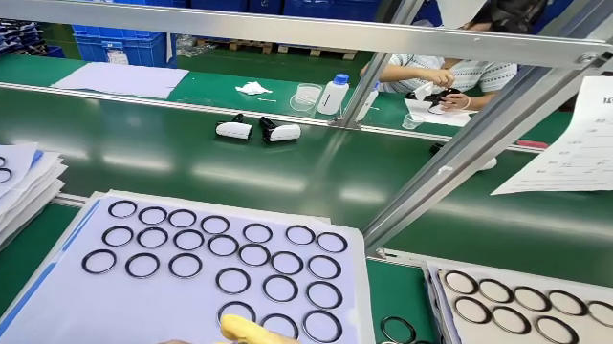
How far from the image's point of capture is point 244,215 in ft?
1.90

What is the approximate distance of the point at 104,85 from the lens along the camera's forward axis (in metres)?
1.12

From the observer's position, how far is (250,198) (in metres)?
1.32

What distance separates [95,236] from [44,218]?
0.885 ft

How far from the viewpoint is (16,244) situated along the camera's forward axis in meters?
0.50

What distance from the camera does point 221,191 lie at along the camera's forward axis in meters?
1.28

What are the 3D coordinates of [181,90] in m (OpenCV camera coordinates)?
(-0.515, -0.454, 1.197)

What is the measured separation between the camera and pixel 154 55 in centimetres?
152.4

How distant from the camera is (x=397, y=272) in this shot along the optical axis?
0.70m

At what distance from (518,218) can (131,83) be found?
1439mm

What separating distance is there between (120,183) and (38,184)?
55.8cm

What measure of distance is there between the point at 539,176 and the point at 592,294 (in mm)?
516

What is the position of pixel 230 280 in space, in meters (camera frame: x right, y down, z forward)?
(-0.119, 0.231, 0.458)

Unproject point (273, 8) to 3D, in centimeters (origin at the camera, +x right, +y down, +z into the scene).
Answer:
(-45.6, -272.4, 400.4)

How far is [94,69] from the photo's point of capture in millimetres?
1295

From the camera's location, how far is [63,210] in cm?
61.2

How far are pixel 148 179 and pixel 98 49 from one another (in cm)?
98.6
